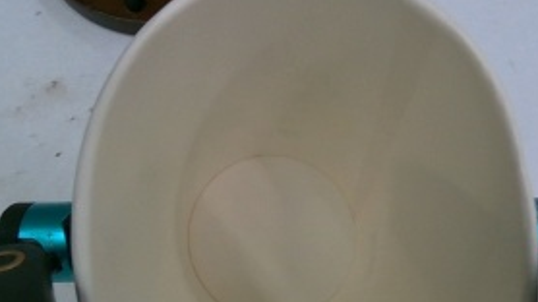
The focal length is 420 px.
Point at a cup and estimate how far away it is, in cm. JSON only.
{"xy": [302, 206], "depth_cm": 11.2}
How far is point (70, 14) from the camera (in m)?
0.19
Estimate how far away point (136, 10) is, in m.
0.18
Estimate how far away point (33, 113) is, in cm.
17.6
